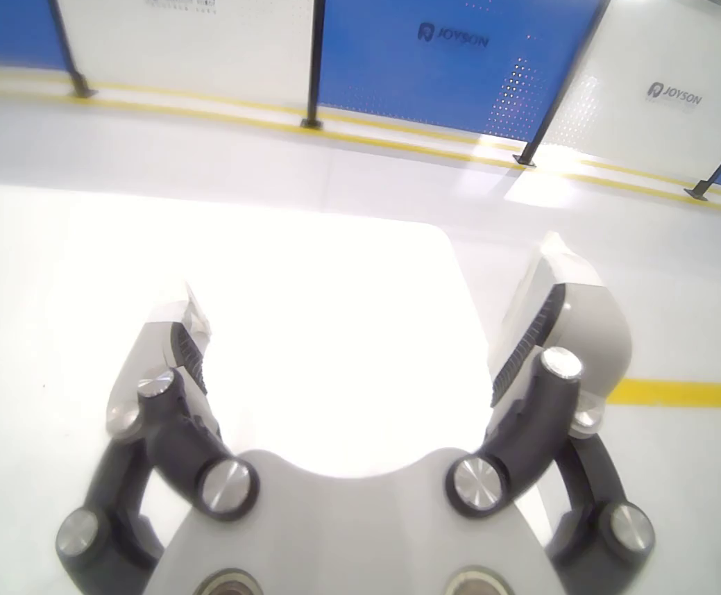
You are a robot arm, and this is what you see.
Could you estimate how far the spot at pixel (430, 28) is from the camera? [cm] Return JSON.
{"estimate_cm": 159.9}
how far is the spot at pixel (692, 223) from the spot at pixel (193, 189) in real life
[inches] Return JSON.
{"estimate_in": 116.5}
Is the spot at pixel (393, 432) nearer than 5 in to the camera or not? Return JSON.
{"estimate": false}
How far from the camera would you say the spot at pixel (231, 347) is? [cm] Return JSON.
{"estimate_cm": 31.0}
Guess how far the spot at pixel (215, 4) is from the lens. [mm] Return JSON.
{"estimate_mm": 1547}
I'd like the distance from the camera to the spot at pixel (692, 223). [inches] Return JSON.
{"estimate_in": 78.1}
